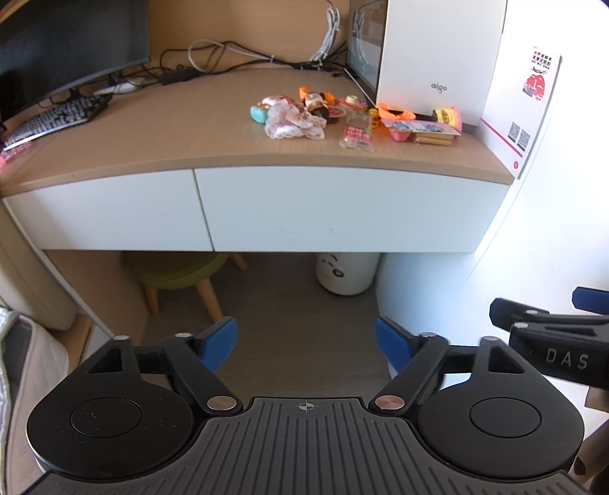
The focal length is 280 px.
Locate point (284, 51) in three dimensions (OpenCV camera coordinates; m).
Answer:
(-0.063, -0.568, 0.662)

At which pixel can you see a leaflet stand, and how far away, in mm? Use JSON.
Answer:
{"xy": [526, 114], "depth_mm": 286}

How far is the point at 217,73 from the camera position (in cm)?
66.5

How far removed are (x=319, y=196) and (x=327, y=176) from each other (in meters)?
0.032

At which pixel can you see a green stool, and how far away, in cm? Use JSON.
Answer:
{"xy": [174, 273], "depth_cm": 78.1}

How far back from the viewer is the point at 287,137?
355 mm

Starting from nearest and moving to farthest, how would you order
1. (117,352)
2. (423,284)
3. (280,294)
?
1. (117,352)
2. (423,284)
3. (280,294)

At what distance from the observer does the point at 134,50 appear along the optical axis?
49.0 centimetres

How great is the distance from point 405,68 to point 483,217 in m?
0.270

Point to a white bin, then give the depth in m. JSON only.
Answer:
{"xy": [347, 272], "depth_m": 1.038}

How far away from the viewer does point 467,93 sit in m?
0.373

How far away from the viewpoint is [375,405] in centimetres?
6.1

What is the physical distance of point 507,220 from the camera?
36.6cm

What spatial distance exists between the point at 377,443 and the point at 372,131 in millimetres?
402

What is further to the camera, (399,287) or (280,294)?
(280,294)

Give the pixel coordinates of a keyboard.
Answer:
(53, 117)

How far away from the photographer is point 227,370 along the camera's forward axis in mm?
920

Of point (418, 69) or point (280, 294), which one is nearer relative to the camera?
point (418, 69)

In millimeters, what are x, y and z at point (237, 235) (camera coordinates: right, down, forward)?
(-103, -24, 417)

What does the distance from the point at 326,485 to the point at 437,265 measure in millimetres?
658

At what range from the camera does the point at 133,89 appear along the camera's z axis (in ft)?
2.011

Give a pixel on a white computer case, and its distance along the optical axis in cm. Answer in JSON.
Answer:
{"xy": [437, 56], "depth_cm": 33.6}
